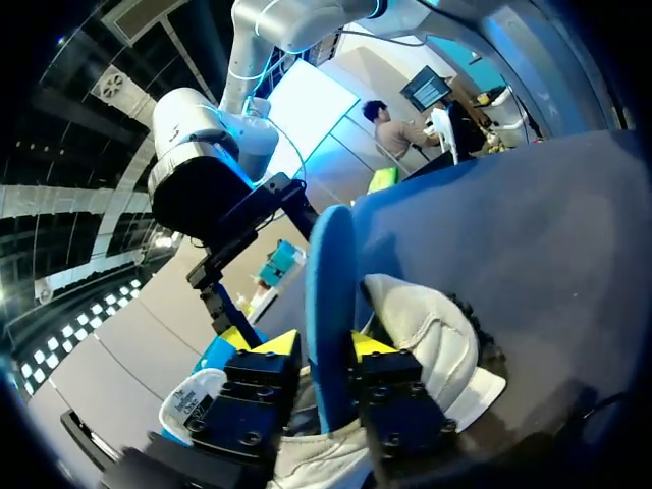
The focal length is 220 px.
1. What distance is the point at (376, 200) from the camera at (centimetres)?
71.1 centimetres
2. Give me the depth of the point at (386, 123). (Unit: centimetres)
150.0 centimetres
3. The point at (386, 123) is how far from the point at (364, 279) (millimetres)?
1805 millimetres
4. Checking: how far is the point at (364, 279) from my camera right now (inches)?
4.5 inches
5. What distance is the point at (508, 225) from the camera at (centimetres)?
17.3 centimetres
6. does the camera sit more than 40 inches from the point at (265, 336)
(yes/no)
no
